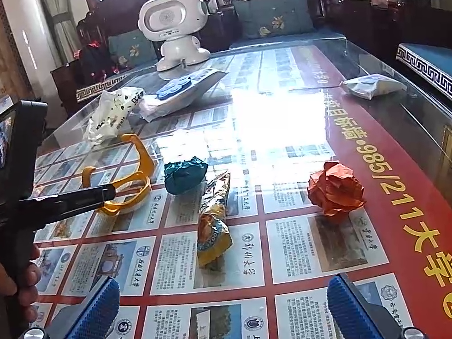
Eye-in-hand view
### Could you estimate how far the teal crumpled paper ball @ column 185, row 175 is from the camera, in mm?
Estimated at 304 millimetres.

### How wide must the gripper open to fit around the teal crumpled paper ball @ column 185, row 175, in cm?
It's about 3.3 centimetres across.

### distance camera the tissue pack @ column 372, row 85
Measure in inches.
Somewhere near 16.6 inches.

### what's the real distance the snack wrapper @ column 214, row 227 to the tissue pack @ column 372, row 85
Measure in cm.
Straight line: 40.2 centimetres.

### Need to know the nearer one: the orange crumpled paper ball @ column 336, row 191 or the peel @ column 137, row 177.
Going with the orange crumpled paper ball.

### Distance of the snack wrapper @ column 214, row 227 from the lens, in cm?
Roughly 23.4 centimetres from the viewpoint.

